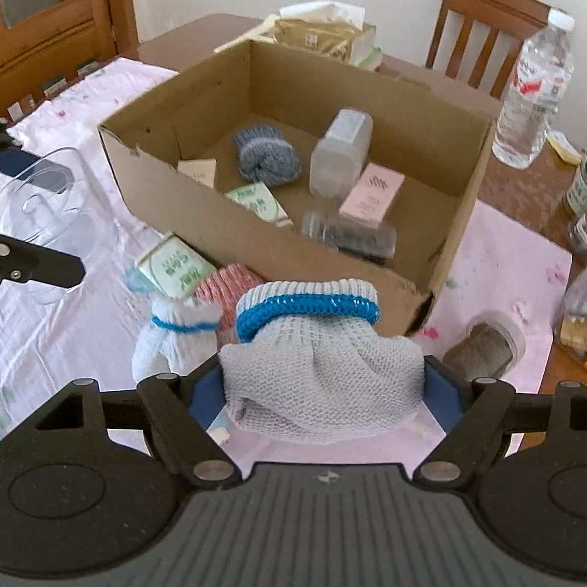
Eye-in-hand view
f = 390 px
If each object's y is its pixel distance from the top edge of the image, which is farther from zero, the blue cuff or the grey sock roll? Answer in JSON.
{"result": "the blue cuff"}
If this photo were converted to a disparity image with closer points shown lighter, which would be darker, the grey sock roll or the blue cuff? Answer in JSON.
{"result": "the grey sock roll"}
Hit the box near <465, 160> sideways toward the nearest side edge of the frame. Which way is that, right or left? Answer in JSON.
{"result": "right"}
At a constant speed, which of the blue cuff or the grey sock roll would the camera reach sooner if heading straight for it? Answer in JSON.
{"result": "the blue cuff"}
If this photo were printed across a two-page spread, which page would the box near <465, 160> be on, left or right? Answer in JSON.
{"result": "right"}
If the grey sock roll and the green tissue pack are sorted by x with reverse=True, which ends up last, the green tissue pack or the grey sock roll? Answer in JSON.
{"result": "the green tissue pack"}
